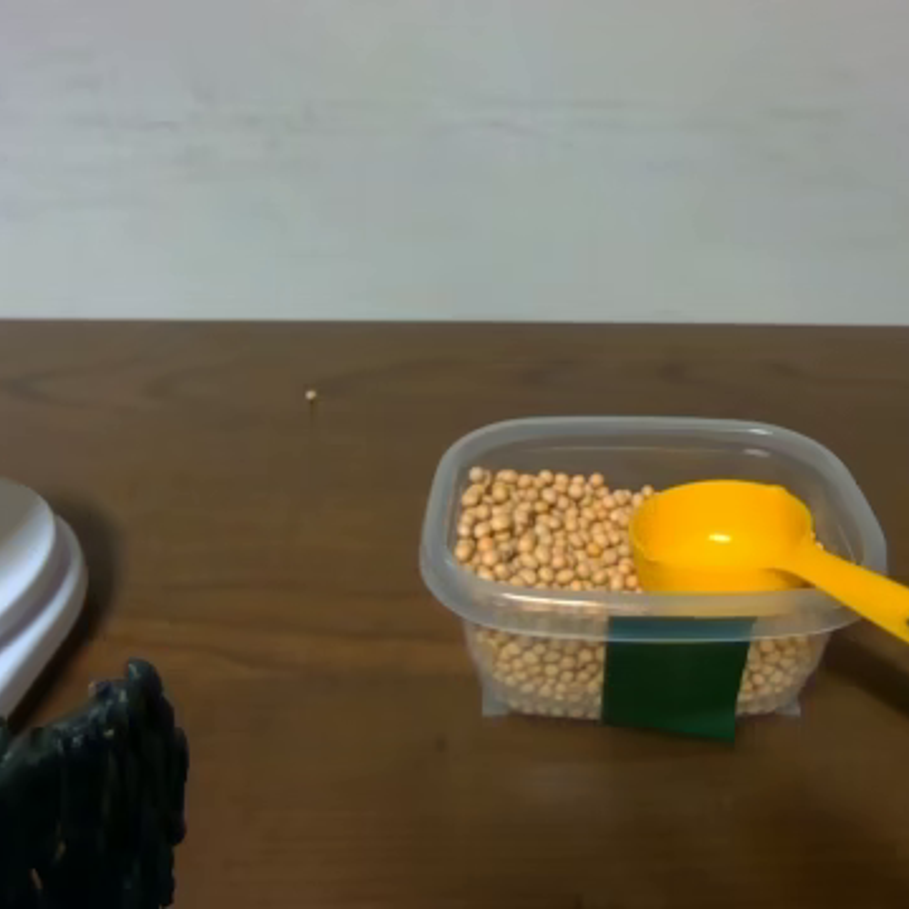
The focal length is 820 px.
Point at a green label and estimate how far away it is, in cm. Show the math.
Location: (670, 685)
Opposite edges: (607, 668), (740, 680)
Size in the image = √((740 - 607)² + (680 - 668)²) = 134 px
Actual size ≈ 4.5 cm
Distance = focal length × actual size / size in the image = 820 × 4.5 / 134 = 27.5 cm
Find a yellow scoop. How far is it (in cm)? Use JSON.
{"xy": [720, 531], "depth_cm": 29.8}
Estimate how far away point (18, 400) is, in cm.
50.4
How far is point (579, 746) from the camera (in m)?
0.293
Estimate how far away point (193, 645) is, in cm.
33.2
